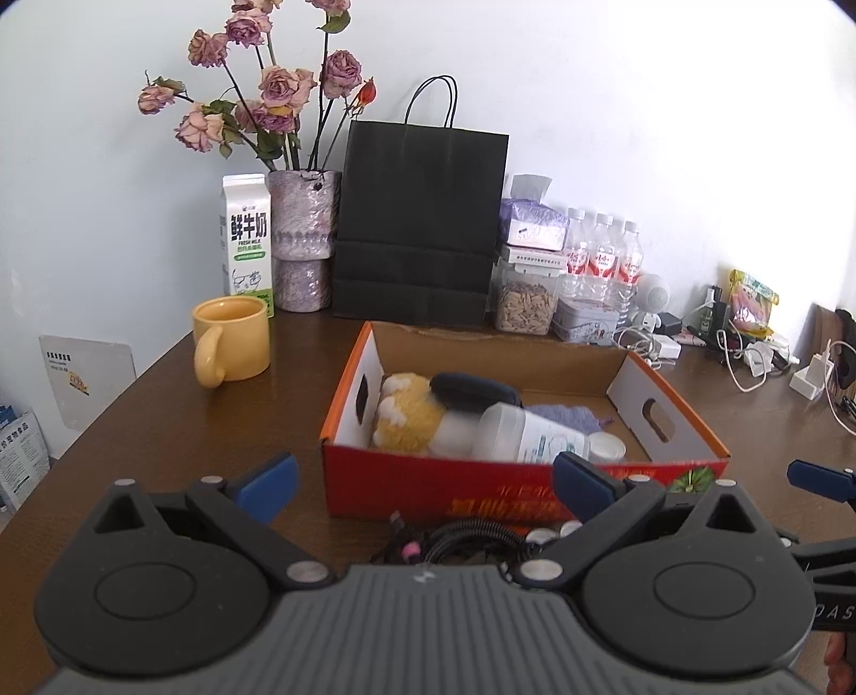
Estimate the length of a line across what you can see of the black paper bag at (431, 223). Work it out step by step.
Actual size ≈ 25.2 cm
Edge pixels: (339, 213), (497, 231)
Apparent size = √((497 − 339)² + (231 − 213)²) = 159 px
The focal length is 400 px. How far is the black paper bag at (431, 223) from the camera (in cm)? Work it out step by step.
Distance = focal length × actual size ÷ apparent size = 400 × 25.2 ÷ 159 = 63.4 cm
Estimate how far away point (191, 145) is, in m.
0.430
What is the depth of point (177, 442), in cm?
32.2
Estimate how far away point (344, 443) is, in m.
0.280
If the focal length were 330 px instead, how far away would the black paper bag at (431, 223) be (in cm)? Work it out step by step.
Distance = focal length × actual size ÷ apparent size = 330 × 25.2 ÷ 159 = 52.3 cm
